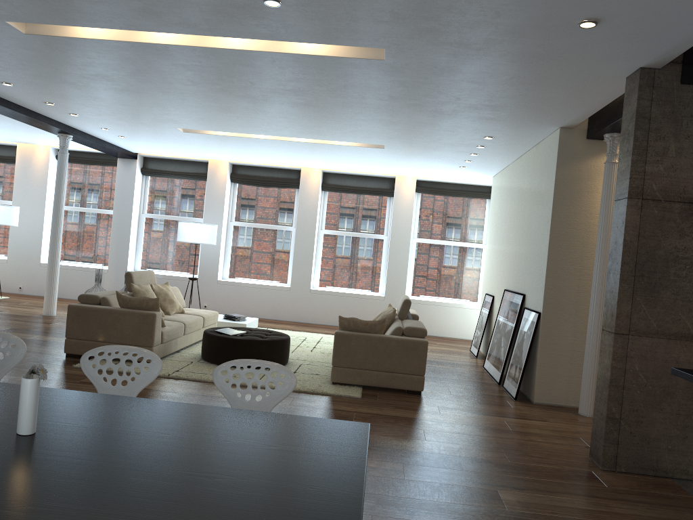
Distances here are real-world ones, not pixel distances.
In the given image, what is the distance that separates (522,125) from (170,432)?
18.0 ft

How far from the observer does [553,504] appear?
12.2ft

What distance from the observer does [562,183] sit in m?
6.47

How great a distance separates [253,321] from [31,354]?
12.5 ft

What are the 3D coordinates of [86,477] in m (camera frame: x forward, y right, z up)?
(1.69, -0.73, -0.61)

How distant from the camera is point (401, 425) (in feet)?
16.9

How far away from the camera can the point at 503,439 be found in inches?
198

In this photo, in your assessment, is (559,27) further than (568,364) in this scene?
No

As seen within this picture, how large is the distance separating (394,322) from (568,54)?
12.3ft

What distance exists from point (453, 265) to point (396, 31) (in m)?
8.03

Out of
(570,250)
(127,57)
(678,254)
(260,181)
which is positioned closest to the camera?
(678,254)

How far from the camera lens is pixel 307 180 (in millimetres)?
11671

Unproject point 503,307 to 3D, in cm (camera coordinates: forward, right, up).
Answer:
(827, 216, -66)

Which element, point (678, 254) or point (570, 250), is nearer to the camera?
point (678, 254)

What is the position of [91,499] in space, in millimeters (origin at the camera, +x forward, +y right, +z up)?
(1555, -660, -620)

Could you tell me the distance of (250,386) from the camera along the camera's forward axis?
3.03 meters

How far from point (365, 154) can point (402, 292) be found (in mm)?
3240

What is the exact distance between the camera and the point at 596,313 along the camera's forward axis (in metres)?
6.12

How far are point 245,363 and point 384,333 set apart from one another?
425cm

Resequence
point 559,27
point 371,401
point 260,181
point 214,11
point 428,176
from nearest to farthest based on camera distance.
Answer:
point 559,27, point 214,11, point 371,401, point 428,176, point 260,181

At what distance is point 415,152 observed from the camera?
8.81m

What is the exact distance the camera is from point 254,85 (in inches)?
234

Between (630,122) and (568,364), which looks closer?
(630,122)
